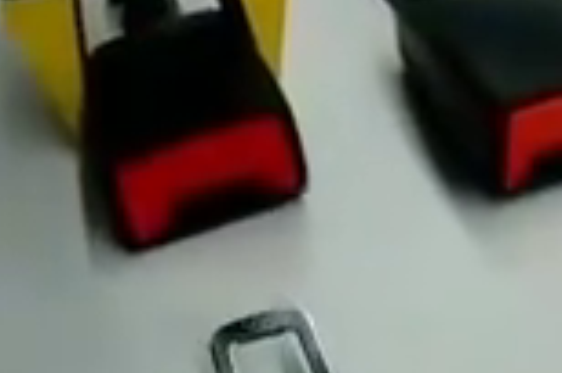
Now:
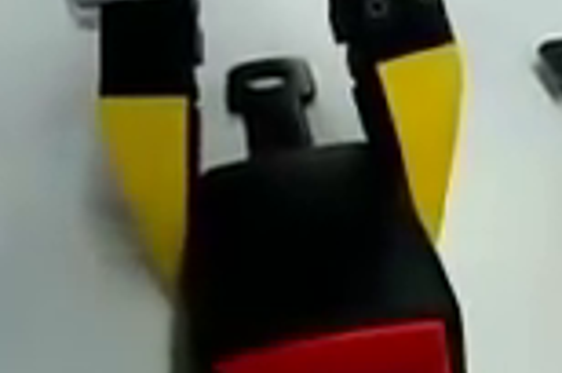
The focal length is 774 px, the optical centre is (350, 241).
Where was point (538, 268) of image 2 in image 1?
[337, 102]
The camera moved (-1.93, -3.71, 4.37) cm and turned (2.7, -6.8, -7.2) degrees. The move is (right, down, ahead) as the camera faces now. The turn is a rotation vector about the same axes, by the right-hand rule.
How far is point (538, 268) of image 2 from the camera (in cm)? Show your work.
Match in image 1: (337, 102)
Lens distortion: small
Without the rotation = (337, 102) rotated by (-2.7, 6.8, 7.2) degrees = (444, 144)
Parallax in y = 144 - 268 = -124 px
Pixels from centre = 144 - 241 = -97 px
Depth = (focal length * move down - pixels from centre * move ahead) / parallax = (774 * (-3.71) - (-97) * 4.37) / (-124) = (-2871.54 - (-423.89)) / (-124) = -2447.65 / (-124) = 19.7 cm
